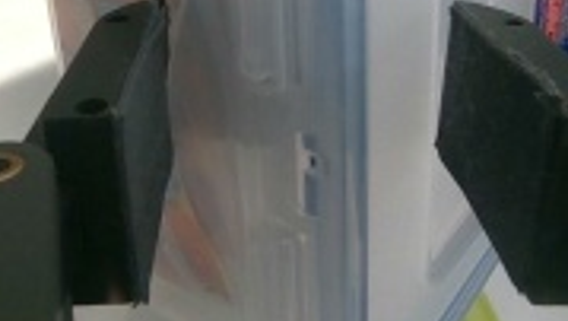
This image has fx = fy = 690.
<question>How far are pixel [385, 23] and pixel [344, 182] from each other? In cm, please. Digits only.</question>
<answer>2.6</answer>
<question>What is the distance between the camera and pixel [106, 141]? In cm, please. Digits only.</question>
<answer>8.0</answer>
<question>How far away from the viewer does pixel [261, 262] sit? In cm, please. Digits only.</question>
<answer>13.2</answer>
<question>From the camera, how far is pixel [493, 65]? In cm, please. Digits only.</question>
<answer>9.7</answer>
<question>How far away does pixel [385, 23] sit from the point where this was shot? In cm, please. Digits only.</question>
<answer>10.9</answer>
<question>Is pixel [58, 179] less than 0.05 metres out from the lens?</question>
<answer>No</answer>
